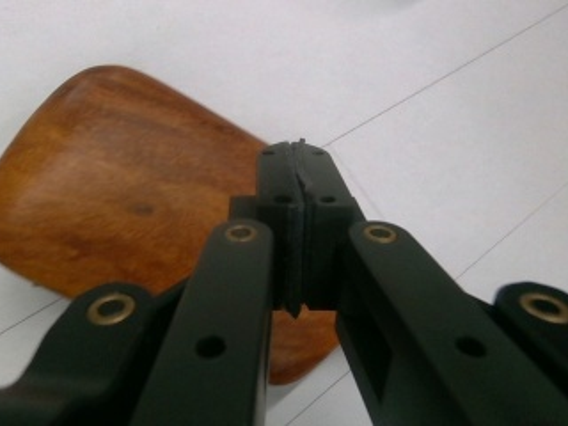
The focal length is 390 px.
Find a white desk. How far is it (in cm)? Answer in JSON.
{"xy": [510, 134], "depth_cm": 22.5}
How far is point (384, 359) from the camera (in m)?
0.07
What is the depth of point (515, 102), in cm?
23.3
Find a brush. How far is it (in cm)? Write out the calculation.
Location: (126, 199)
Opposite edges: (55, 291), (179, 92)
Apparent span = √((179 − 55)² + (291 − 92)²) = 234 px
True span ≈ 7.9 cm
Depth = focal length × true span ÷ apparent span = 390 × 7.9 ÷ 234 = 13.2 cm
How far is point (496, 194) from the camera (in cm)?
21.0
